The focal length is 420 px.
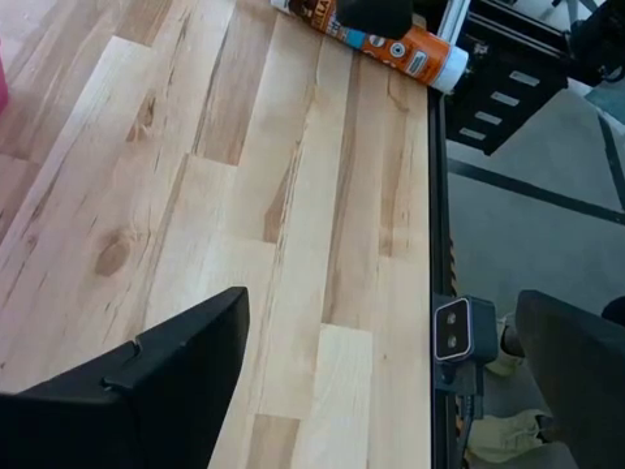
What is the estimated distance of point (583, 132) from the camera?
81.12 inches

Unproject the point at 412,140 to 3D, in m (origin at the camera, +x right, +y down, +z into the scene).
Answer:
(0.108, -0.102, 0.449)

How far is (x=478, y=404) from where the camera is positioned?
304 millimetres

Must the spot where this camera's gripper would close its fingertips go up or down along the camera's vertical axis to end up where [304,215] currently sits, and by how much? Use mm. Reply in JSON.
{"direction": "up", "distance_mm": 36}

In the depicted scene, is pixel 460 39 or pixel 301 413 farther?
pixel 460 39

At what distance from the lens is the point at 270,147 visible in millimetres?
394

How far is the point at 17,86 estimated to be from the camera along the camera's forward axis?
0.354 m

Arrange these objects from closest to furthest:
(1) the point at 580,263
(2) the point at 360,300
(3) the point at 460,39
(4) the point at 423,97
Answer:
(2) the point at 360,300, (4) the point at 423,97, (3) the point at 460,39, (1) the point at 580,263

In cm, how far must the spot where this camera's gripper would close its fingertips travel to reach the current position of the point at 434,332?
25.3

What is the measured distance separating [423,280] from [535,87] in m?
0.418

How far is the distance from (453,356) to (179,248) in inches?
8.79

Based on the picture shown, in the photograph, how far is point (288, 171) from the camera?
38.8cm

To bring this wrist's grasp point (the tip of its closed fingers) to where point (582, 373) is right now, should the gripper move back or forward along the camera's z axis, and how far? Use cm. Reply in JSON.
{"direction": "back", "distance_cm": 3.1}

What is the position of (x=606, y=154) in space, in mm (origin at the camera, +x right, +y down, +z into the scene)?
(1518, -416, 2031)

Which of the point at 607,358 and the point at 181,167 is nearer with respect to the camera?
the point at 607,358

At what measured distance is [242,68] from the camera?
43.0 centimetres

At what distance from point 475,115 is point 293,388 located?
556 millimetres

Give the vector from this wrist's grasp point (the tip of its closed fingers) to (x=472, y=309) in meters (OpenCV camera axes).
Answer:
(0.100, 0.037, 0.201)

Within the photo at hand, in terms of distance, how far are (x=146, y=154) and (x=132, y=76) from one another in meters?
0.084

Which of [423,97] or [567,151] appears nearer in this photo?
[423,97]

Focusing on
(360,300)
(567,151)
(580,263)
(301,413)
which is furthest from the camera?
(567,151)

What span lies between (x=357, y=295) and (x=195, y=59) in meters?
0.273

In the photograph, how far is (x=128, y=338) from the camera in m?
0.293

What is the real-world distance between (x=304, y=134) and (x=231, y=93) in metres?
0.079

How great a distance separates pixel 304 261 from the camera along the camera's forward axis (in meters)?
0.352

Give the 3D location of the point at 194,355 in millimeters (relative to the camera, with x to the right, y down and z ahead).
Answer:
(-21, 22, 78)

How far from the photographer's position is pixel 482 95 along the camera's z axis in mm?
635
